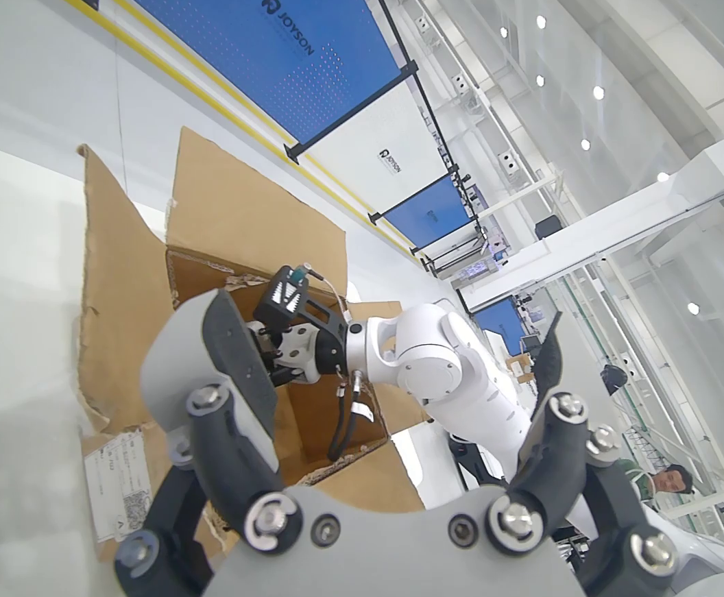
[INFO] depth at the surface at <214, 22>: 172 centimetres.
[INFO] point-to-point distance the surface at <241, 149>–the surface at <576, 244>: 576 centimetres.
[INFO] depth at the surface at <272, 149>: 241 centimetres.
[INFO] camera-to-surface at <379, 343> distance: 38 centimetres.
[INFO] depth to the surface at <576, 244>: 552 centimetres.
